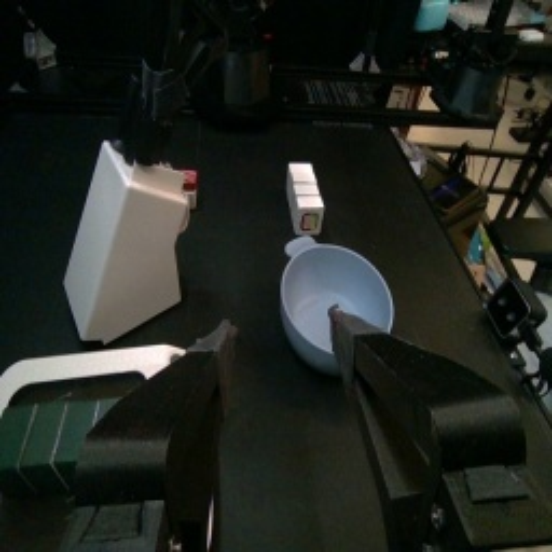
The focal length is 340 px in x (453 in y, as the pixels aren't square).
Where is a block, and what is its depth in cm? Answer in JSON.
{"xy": [121, 227], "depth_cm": 31.7}
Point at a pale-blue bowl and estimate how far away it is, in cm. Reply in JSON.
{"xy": [326, 270], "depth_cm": 42.3}
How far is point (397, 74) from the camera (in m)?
0.797
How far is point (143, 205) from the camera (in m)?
0.320
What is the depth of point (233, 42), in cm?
61.4
